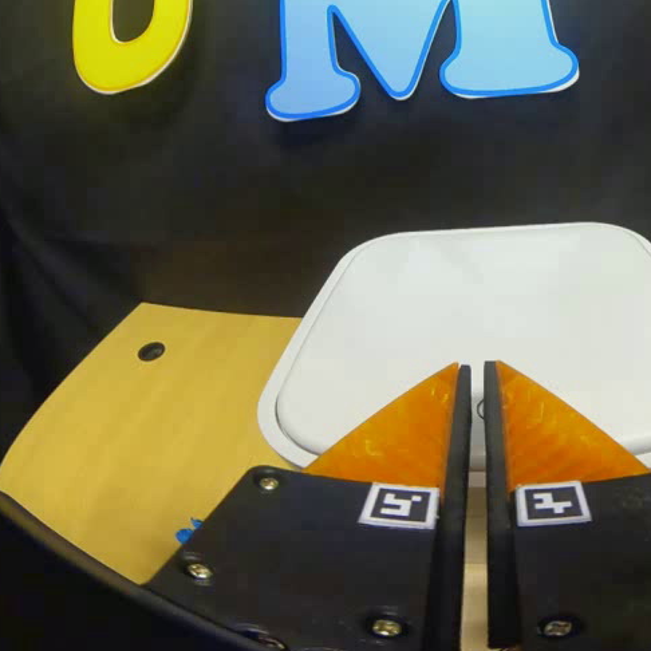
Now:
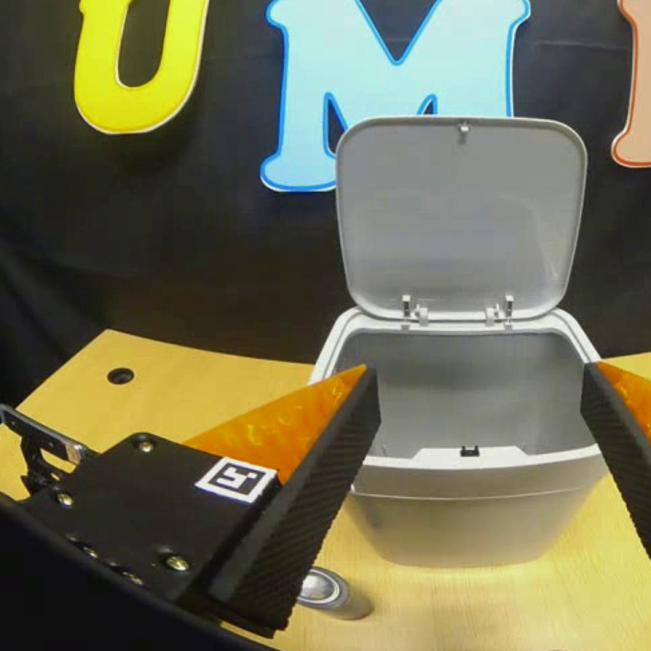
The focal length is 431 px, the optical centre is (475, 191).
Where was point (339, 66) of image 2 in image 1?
out of view
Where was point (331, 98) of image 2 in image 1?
[335, 11]
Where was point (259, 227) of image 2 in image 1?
[277, 166]
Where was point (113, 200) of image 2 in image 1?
[126, 163]
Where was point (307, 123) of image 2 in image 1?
[311, 42]
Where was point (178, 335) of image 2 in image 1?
[211, 299]
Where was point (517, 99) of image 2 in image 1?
out of view
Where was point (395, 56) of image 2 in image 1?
out of view
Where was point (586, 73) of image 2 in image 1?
out of view
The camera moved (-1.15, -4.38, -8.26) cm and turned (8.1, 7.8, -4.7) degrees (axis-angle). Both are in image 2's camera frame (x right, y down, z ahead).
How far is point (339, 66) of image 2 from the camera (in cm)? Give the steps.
Same point in image 1: out of view, so can't triangulate
Estimated depth: about 49.4 cm
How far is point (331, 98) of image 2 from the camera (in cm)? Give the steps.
Same point in image 1: (335, 11)
Lens distortion: too large to triangulate
Estimated depth: about 50.1 cm
